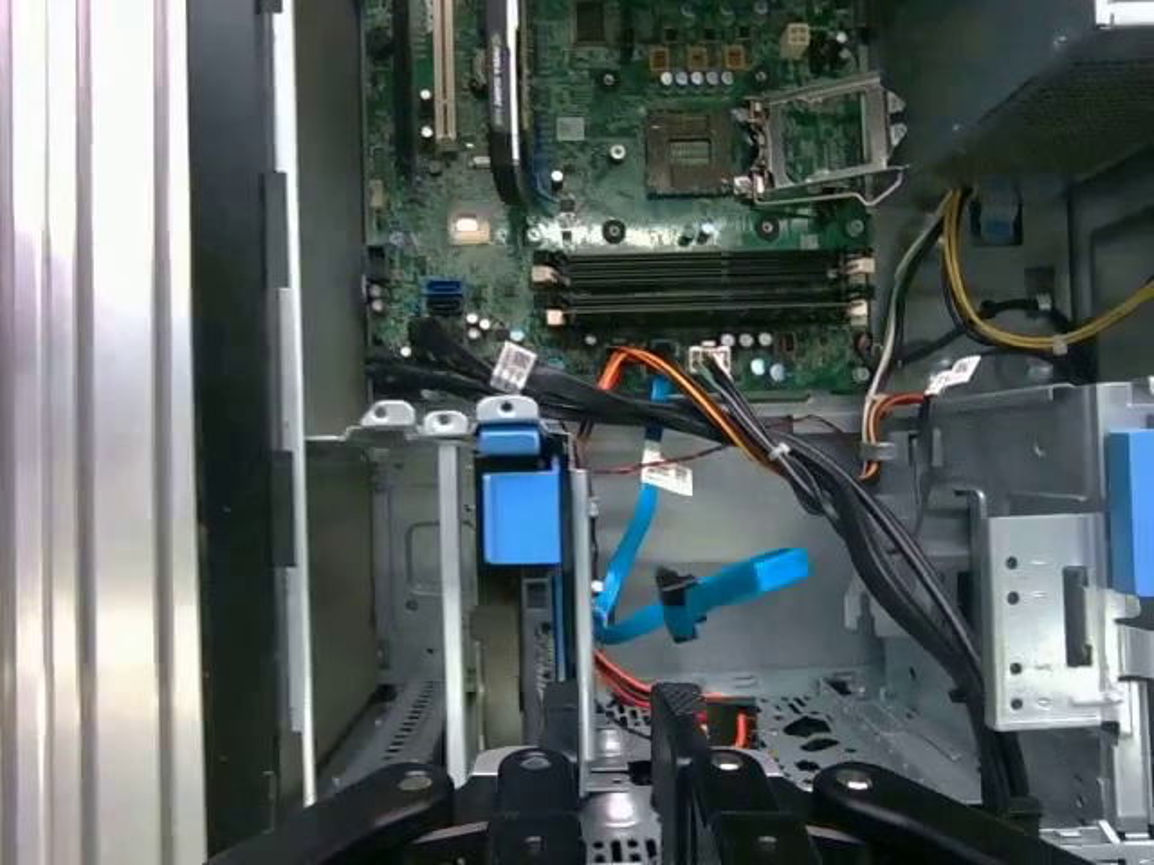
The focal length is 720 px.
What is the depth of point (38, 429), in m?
0.362
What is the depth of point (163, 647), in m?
0.361
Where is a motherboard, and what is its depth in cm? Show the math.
Position in the image: (599, 175)
Edges: (366, 197), (879, 197)
Apparent size = 879 − 366 = 513 px
Real size ≈ 24.3 cm
Distance from the camera = focal length × real size ÷ apparent size = 720 × 24.3 ÷ 513 = 34.1 cm
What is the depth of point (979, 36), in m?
0.264
